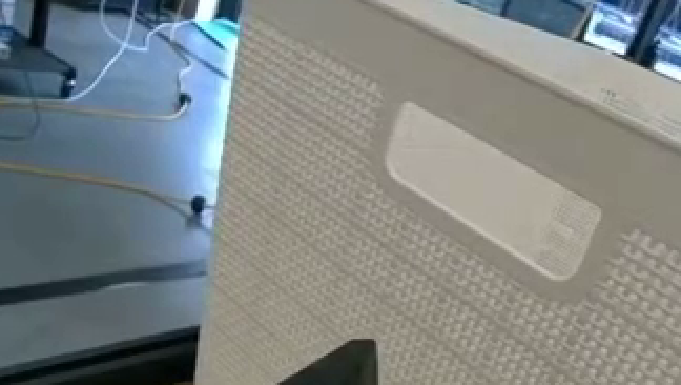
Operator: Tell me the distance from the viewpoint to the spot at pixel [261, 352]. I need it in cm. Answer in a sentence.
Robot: The estimated depth of the spot at pixel [261, 352] from the camera is 26.6 cm.
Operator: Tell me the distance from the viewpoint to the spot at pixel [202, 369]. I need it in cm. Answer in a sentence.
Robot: The estimated depth of the spot at pixel [202, 369] from the camera is 30.1 cm.
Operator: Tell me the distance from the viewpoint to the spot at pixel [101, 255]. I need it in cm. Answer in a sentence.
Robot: The estimated depth of the spot at pixel [101, 255] from the camera is 207.0 cm.
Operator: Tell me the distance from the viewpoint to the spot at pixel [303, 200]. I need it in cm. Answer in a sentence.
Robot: The estimated depth of the spot at pixel [303, 200] from the camera is 23.6 cm.
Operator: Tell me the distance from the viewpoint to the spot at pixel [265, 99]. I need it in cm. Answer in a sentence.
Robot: The estimated depth of the spot at pixel [265, 99] from the camera is 24.2 cm.
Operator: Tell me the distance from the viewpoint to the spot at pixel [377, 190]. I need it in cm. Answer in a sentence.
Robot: The estimated depth of the spot at pixel [377, 190] from the camera is 21.2 cm.
